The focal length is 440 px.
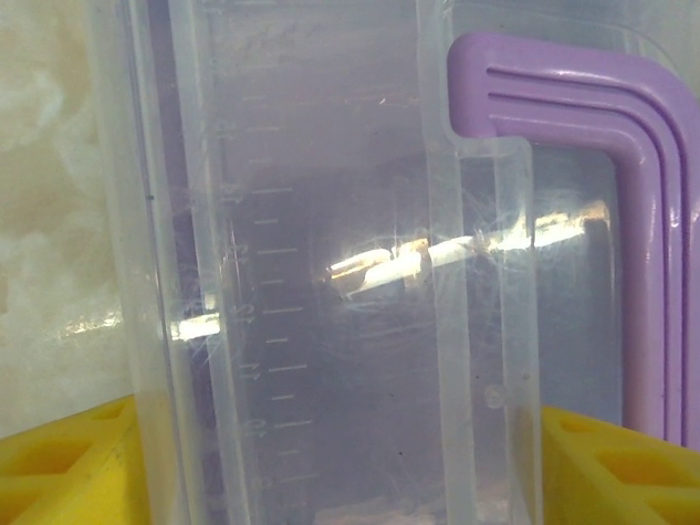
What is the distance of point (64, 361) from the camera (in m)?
0.18

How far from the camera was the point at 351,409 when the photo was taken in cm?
20.7

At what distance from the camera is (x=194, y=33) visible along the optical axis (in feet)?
0.61

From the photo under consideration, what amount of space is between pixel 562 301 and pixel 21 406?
0.26 meters

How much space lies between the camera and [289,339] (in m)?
0.20

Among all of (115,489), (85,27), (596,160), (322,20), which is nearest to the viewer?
(115,489)

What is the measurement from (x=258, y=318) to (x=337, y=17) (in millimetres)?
143

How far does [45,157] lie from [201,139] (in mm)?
62

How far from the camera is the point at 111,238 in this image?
0.592 ft

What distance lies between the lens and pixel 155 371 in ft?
0.62

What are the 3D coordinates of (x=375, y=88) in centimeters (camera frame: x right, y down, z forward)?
(1.2, -8.0, 20.2)

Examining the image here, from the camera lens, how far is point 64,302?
0.18 metres

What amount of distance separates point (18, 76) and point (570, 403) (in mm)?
302

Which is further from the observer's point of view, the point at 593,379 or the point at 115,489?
the point at 593,379

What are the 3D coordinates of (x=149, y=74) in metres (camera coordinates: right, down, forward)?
(-0.086, -0.080, 0.183)

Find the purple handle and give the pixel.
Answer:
(649, 218)

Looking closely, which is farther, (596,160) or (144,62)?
(596,160)

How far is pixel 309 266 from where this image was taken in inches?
8.04

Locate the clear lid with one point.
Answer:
[327, 273]
